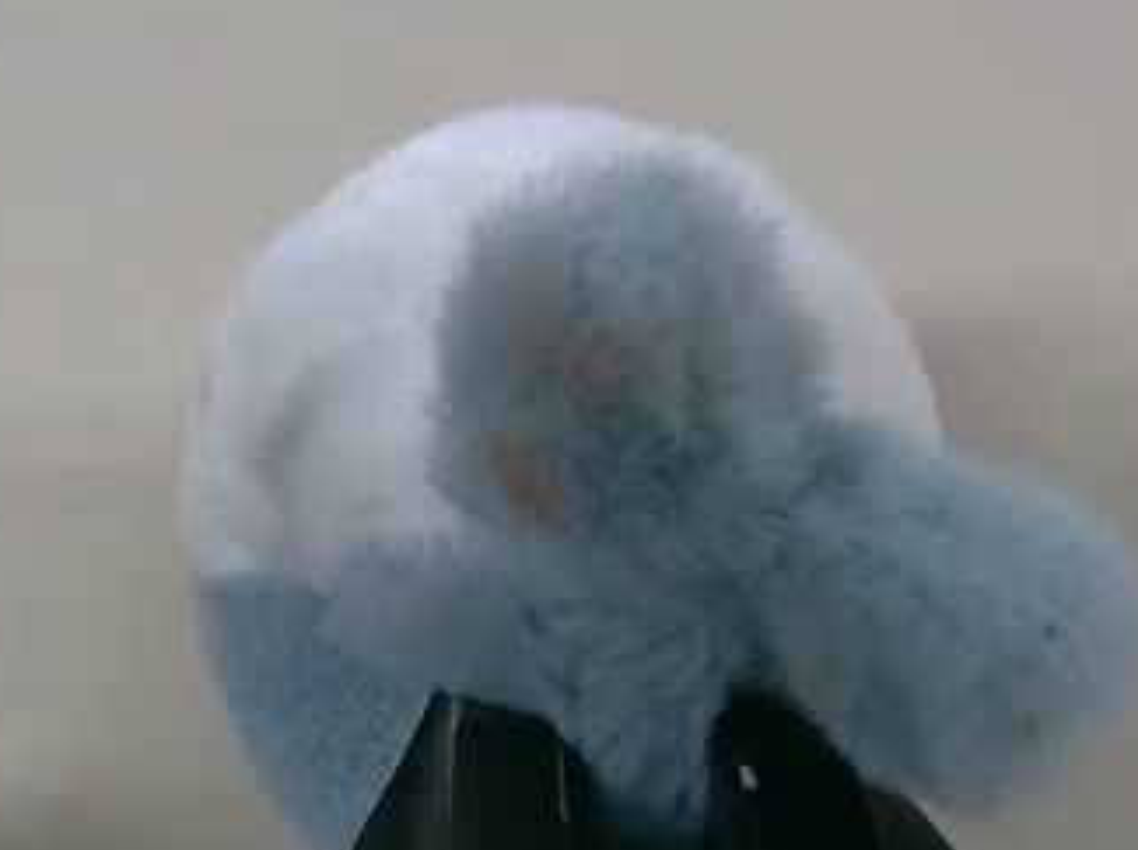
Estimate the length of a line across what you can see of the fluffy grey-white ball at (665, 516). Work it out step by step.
Physical size ~ 3.9 cm
Endpoints: (629, 120), (690, 789)
Apparent size = sqrt((690 - 629)**2 + (789 - 120)**2) = 672 px
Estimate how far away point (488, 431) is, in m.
0.07
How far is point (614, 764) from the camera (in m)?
0.07
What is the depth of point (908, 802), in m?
0.07
